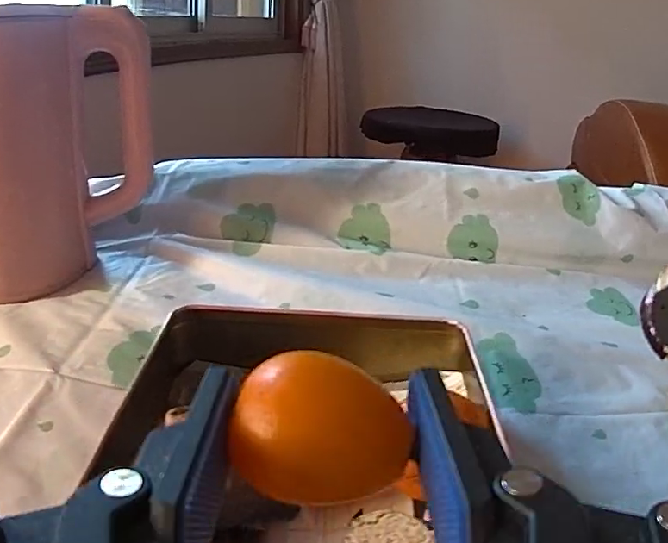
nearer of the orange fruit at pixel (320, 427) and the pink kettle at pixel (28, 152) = orange fruit
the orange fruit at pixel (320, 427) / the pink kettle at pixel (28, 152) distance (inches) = 13
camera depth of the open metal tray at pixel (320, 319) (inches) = 10
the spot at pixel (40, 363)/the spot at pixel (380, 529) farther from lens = spot at pixel (40, 363)
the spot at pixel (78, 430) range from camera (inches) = 9
